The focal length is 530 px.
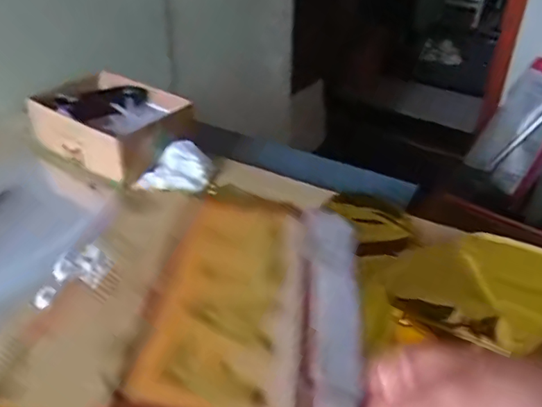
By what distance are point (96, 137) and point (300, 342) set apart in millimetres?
429

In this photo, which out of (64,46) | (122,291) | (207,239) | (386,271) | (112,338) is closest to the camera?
(112,338)

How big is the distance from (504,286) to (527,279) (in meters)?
0.027

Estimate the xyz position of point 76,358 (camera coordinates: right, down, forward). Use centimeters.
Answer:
(-8.8, 7.0, 23.8)

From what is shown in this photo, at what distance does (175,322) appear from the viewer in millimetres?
263

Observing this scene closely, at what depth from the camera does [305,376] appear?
25.3 centimetres

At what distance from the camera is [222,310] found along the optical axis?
27.8 cm

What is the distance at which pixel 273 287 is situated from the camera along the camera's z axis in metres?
0.300

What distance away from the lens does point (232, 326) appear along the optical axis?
0.269 m

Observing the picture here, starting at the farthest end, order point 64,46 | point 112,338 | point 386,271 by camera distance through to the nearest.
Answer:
1. point 64,46
2. point 386,271
3. point 112,338

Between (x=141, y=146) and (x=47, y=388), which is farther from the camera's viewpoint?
(x=141, y=146)

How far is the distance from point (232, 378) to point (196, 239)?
110 mm

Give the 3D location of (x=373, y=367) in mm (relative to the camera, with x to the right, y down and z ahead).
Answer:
(51, 82, 262)

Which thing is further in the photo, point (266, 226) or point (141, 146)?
point (141, 146)

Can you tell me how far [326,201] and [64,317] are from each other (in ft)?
1.297

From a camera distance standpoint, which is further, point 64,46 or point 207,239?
point 64,46

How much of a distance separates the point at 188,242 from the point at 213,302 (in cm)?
5.7

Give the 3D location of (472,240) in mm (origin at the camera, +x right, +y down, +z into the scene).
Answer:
(207, 38, 539)

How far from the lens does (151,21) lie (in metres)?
1.036

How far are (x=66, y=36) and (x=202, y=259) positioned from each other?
0.842 meters

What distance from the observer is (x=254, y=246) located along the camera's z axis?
330mm

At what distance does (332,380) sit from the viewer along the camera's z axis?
0.254m

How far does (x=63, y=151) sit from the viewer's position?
670 mm
